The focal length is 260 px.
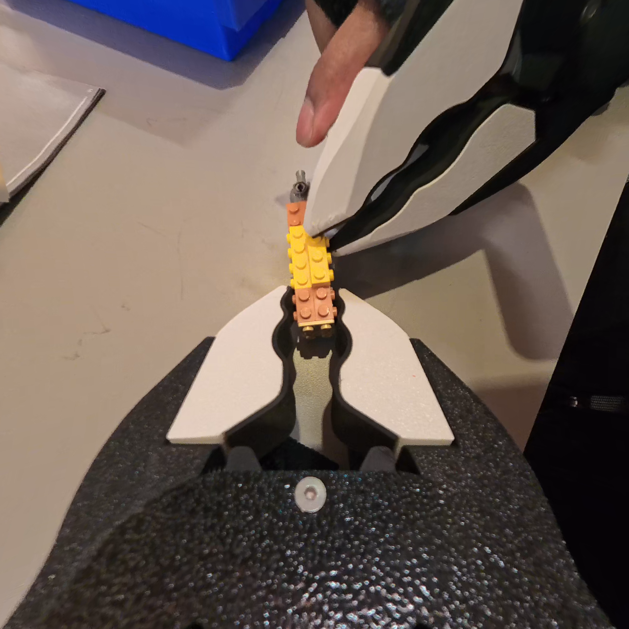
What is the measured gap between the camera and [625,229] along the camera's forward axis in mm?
169

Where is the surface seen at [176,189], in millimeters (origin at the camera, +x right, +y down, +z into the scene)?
(-94, -85, 180)

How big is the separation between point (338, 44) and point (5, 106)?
10.50 inches

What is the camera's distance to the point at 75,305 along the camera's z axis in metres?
0.155

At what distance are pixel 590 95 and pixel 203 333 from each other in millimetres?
199

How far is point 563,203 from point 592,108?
0.322ft

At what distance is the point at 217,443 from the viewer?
6.1cm

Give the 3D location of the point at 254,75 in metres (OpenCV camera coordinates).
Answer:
(-0.048, -0.192, 0.212)

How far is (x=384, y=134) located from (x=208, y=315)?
0.408ft

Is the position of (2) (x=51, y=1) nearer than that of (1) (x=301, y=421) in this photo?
No

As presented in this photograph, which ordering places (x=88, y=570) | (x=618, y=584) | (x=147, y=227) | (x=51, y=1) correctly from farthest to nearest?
(x=51, y=1) → (x=147, y=227) → (x=618, y=584) → (x=88, y=570)

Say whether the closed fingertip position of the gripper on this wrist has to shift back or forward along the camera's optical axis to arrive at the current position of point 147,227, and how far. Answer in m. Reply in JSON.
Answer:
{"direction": "forward", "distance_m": 0.029}

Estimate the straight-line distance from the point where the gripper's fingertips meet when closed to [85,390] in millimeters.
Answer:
133

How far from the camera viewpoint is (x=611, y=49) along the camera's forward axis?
0.087 metres

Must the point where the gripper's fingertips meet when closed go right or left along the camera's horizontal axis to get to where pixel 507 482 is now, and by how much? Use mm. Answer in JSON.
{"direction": "right", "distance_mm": 41}

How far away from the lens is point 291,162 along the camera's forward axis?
0.189 meters

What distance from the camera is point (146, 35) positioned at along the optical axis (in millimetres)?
223

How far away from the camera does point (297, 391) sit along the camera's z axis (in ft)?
0.472

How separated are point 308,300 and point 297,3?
0.303 metres

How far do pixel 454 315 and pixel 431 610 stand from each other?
0.144 meters

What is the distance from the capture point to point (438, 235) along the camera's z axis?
0.174 metres

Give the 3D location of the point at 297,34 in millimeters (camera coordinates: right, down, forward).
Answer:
(-14, -242, 228)

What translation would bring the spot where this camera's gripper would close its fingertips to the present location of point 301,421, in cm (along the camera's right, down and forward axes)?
(-0.6, 6.8, -0.3)

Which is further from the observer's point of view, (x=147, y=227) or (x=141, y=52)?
(x=141, y=52)

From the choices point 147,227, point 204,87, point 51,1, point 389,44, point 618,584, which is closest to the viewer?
point 389,44

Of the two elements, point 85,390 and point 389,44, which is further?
point 85,390

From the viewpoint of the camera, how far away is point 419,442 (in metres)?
0.062
